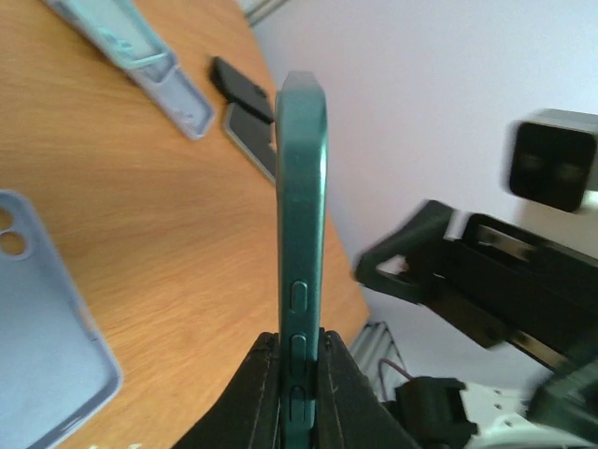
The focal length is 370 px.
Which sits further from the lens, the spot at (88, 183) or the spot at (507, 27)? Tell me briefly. The spot at (507, 27), I'd say.
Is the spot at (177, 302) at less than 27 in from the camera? yes
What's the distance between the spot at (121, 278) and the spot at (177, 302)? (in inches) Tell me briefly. Approximately 2.3 in.
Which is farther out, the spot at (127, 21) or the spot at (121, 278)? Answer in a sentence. The spot at (127, 21) is more distant.
